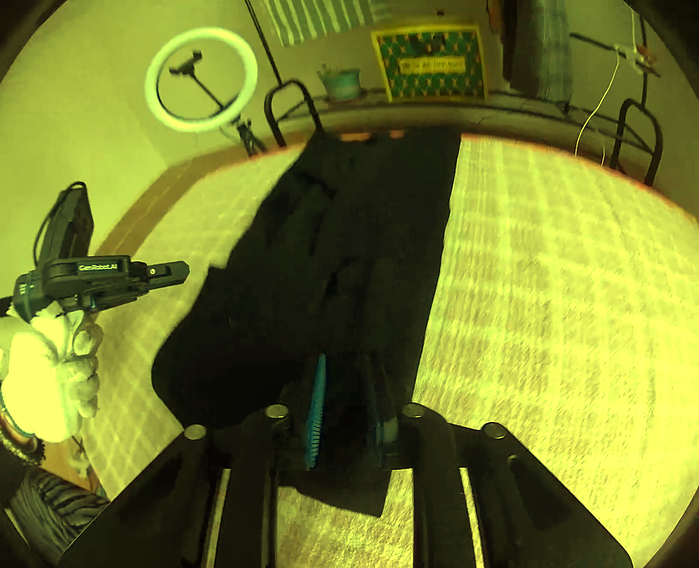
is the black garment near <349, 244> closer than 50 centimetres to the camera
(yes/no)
yes
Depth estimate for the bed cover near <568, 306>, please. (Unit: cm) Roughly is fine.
The depth is 15 centimetres.
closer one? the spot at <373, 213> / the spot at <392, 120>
The spot at <373, 213> is closest.
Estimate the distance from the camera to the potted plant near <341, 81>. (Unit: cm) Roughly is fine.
Looks like 73 centimetres.
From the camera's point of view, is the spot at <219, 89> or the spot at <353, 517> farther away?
The spot at <219, 89> sits farther back.
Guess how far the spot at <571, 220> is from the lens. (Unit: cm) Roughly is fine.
19 centimetres, roughly.
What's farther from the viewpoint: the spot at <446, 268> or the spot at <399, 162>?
The spot at <399, 162> is more distant.
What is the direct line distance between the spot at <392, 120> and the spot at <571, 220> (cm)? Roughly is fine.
approx 108 centimetres
